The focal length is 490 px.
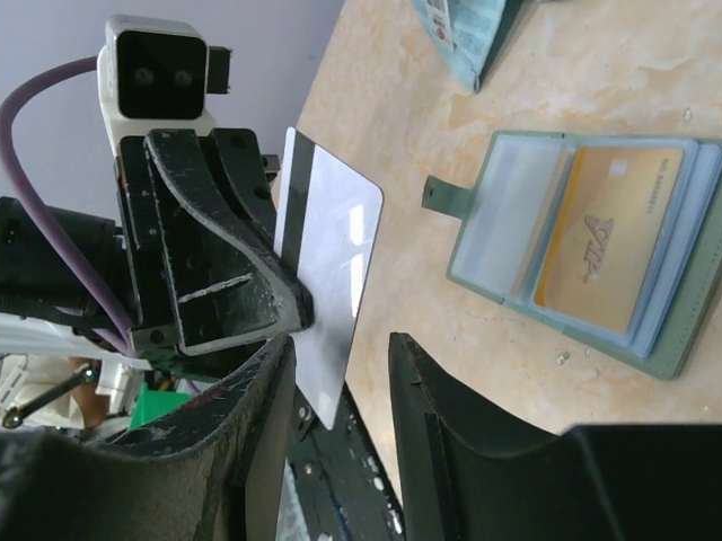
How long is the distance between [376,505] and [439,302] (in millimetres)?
160

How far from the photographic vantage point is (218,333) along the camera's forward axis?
206mm

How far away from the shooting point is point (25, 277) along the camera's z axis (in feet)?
0.853

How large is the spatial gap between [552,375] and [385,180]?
0.789 ft

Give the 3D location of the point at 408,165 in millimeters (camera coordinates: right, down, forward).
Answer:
(40, -89, 411)

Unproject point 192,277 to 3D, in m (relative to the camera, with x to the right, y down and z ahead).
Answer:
(-0.073, 0.003, 0.210)

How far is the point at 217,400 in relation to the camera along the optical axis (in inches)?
3.60

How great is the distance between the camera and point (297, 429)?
472mm

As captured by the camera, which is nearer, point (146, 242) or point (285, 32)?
point (146, 242)

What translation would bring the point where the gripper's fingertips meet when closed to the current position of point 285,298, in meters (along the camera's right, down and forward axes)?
(-0.019, -0.012, 0.010)

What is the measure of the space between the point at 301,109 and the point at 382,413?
437 mm

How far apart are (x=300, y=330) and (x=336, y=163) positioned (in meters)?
0.058

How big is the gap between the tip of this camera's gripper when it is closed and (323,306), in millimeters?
12

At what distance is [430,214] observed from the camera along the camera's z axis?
1.230 ft

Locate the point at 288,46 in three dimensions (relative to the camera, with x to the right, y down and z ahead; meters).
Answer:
(-0.096, -0.294, 0.639)

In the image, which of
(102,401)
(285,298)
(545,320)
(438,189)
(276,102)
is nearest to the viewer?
(285,298)

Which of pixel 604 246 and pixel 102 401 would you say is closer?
pixel 604 246

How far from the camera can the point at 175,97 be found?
0.240 m

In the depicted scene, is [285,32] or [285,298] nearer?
[285,298]

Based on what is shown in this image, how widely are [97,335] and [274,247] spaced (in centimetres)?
19.9

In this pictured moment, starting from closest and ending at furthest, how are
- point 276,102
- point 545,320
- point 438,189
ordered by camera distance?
point 545,320, point 438,189, point 276,102

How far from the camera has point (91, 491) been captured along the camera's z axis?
3.8 centimetres

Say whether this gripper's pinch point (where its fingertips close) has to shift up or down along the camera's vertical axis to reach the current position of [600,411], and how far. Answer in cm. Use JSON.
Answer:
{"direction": "down", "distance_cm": 4.6}

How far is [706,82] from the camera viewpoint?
0.219 m

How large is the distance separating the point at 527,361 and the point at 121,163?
231 mm

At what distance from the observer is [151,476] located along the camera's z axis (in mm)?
43

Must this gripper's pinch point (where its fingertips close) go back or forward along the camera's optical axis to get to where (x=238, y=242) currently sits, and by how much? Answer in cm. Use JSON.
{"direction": "forward", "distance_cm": 2.9}
